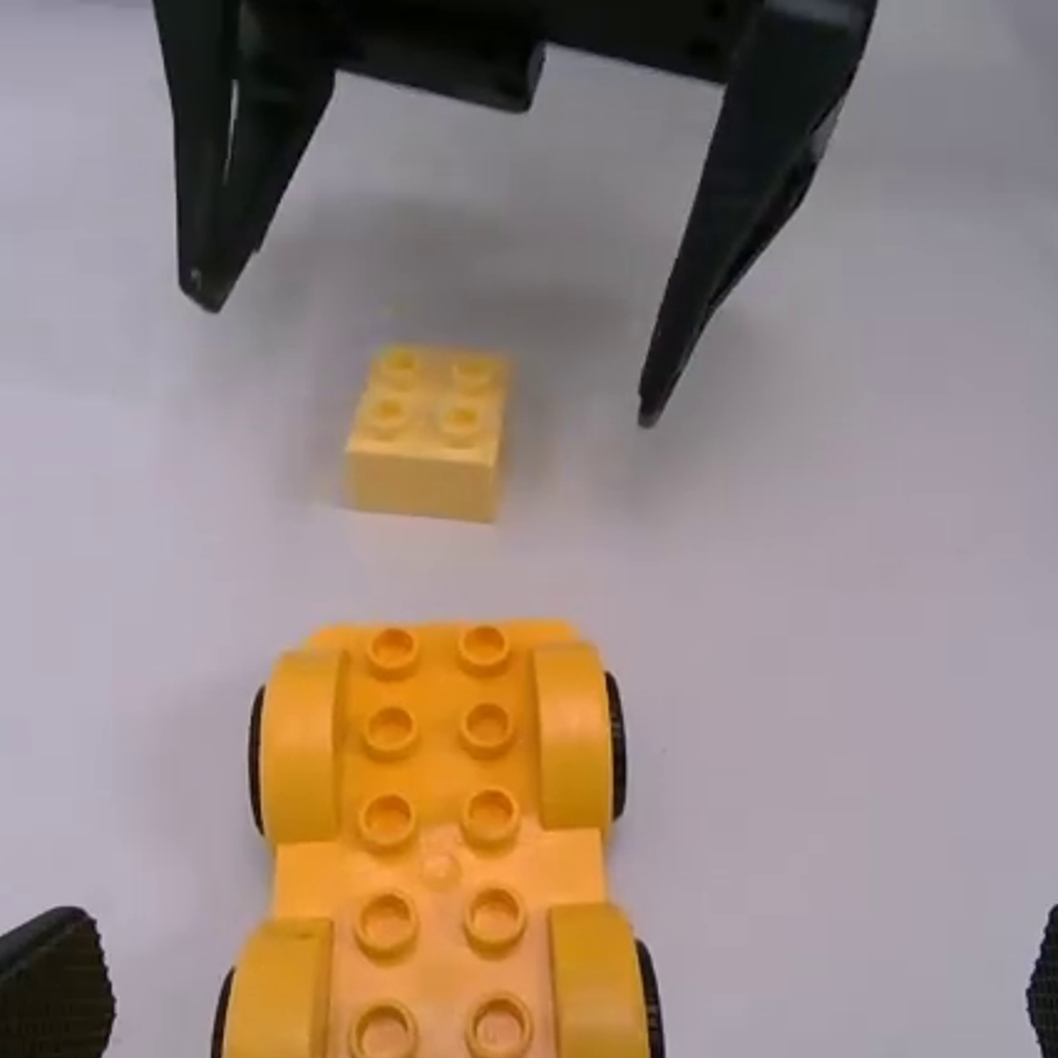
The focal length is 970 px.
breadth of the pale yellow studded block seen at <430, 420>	32 millimeters
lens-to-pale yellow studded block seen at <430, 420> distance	215 millimeters
